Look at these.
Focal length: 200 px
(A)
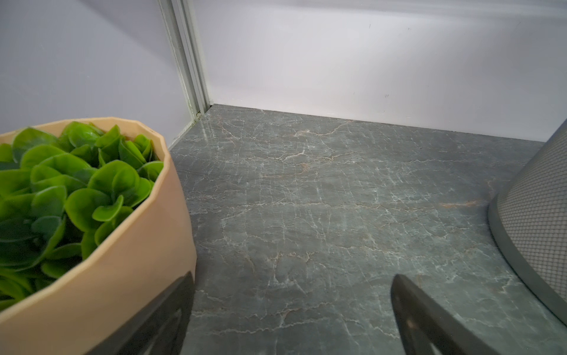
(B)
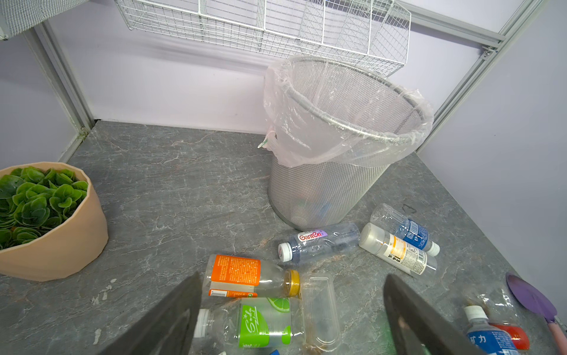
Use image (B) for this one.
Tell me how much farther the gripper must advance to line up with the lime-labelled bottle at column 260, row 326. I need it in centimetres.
Estimated 10.3 cm.
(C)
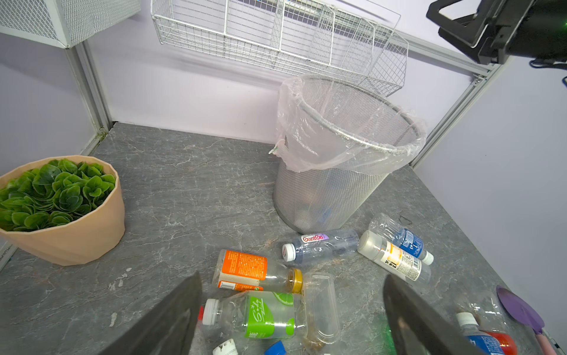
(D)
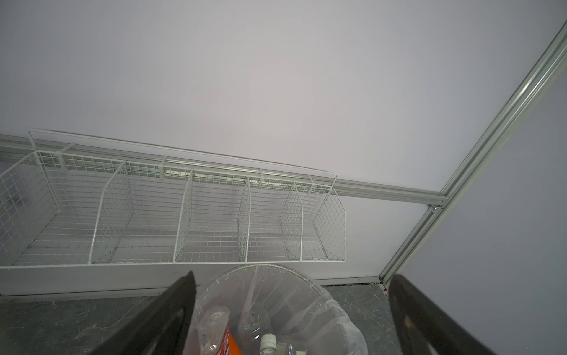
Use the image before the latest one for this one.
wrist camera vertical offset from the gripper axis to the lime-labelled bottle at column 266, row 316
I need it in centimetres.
Offset is 23.0 cm down.
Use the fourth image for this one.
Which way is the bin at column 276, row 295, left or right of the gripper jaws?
Looks like left.
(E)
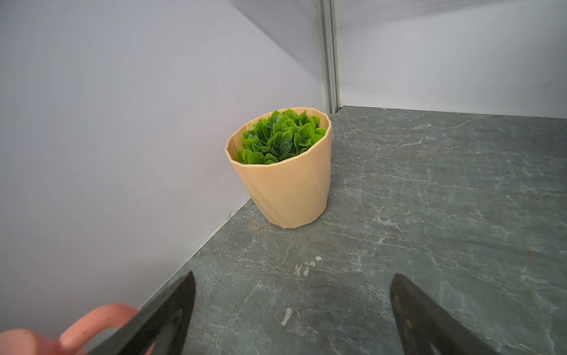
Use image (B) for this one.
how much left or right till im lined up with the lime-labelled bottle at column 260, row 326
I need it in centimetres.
About 3.6 cm left, I think.
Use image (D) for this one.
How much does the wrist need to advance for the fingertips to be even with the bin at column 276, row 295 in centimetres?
21.0 cm or so.
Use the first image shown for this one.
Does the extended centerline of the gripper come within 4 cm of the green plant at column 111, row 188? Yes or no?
No.
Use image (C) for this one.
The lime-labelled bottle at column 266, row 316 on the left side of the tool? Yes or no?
Yes.
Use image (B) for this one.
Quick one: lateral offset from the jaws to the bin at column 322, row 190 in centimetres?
6.7 cm right or so.
